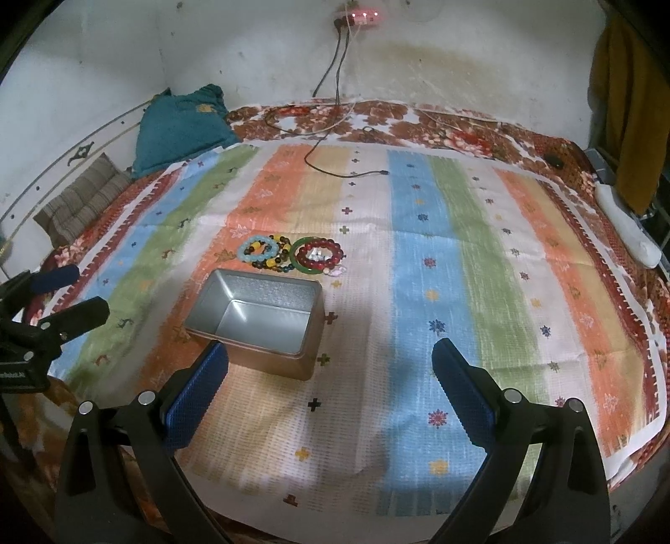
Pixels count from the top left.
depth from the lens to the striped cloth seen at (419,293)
~349 mm.
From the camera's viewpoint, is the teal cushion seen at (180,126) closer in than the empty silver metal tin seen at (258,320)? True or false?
False.
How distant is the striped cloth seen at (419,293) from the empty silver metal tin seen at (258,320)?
~223 mm.
